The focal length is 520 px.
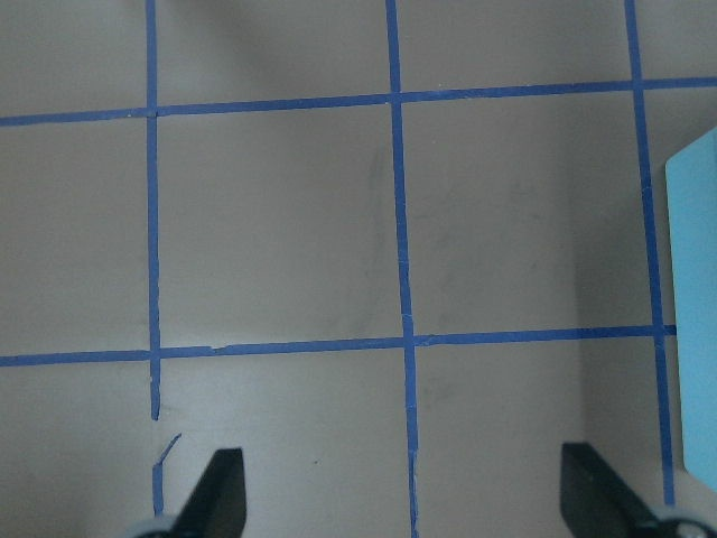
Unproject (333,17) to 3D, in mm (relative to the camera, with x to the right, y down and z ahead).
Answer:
(-32, -249, 519)

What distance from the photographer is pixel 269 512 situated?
0.495 meters

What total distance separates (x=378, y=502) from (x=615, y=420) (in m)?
0.239

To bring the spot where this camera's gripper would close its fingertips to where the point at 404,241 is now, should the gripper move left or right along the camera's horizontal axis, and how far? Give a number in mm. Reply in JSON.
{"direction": "right", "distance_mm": 28}

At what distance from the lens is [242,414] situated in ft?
1.643

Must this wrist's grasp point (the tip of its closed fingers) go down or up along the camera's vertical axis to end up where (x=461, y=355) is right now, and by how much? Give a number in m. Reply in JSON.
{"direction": "down", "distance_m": 0.027}

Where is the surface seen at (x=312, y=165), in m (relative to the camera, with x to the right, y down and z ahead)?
(-0.053, -0.099, 0.512)

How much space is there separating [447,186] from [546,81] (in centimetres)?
14.3

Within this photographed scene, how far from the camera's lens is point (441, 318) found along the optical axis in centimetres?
50.1

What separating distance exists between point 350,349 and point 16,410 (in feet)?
1.098

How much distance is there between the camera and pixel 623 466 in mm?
490

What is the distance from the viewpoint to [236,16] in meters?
0.522

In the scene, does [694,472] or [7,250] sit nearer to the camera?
[694,472]

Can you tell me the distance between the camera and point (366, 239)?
0.507m

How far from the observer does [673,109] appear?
1.661 feet

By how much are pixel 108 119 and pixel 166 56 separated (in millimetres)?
86

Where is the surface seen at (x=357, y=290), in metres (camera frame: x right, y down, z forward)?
(-0.007, 0.025, 0.504)

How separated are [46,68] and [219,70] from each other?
0.583 ft

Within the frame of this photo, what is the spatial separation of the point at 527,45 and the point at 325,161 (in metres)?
0.231

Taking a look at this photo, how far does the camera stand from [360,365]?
50.0 centimetres

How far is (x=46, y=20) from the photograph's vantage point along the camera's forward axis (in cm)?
52.6

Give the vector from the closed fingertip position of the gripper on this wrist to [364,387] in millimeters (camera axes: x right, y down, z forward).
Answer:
(-11, 57, 340)

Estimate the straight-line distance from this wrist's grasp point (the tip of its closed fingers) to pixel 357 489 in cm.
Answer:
36.9
